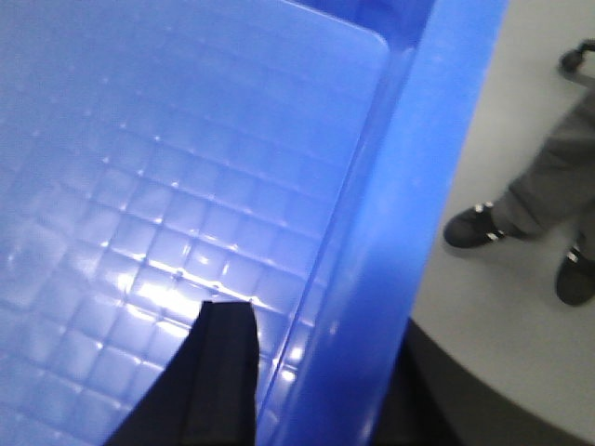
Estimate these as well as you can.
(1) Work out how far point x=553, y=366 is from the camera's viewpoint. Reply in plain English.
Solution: About 988 millimetres.
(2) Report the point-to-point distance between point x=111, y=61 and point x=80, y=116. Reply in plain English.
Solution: My estimate is 38 millimetres.
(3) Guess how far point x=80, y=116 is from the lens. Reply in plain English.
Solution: Approximately 264 millimetres.
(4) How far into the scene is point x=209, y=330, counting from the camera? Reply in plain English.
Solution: That's 93 millimetres.
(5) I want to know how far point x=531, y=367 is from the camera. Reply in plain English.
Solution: Point x=531, y=367 sits about 985 millimetres away.
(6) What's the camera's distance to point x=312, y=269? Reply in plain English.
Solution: Estimated at 250 millimetres.
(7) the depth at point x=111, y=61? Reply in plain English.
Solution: I'd say 274 millimetres.
